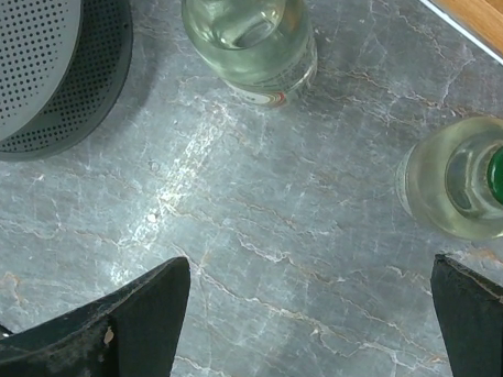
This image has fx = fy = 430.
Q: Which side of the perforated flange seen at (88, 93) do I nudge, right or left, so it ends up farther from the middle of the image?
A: right
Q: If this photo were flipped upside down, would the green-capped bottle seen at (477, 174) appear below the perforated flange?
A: no
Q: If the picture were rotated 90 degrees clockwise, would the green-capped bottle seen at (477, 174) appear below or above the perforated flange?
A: below
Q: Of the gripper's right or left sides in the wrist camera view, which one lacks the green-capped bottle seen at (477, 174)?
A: left
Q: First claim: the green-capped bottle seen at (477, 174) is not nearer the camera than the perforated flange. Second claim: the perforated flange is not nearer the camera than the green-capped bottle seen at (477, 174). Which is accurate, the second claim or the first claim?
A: the second claim
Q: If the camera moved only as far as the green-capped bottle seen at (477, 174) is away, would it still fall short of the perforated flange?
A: yes
